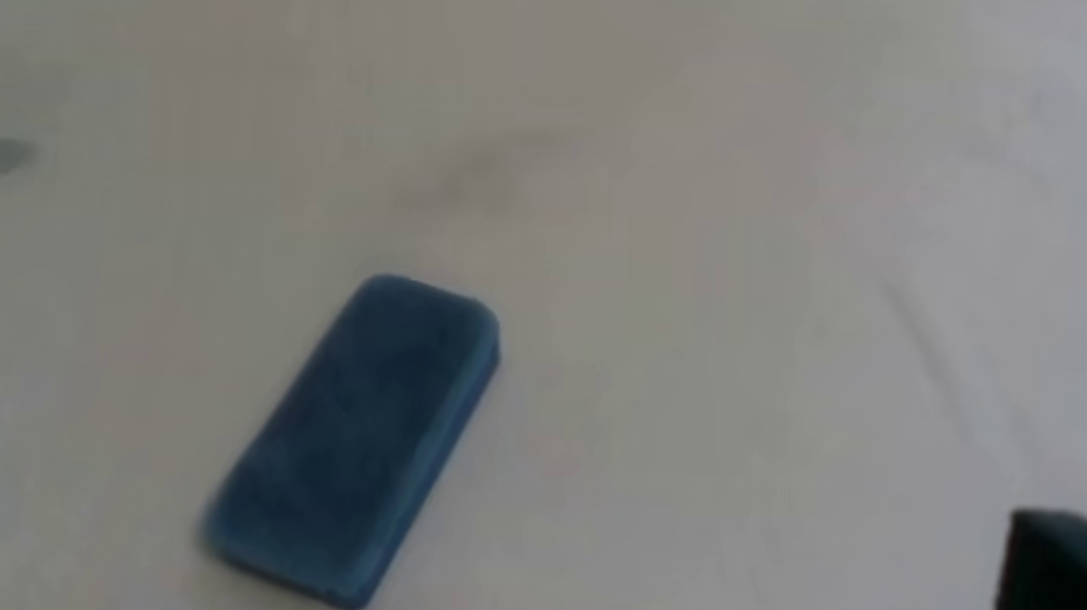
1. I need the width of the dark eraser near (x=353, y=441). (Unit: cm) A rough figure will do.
6
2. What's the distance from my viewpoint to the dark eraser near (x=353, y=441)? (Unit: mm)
403
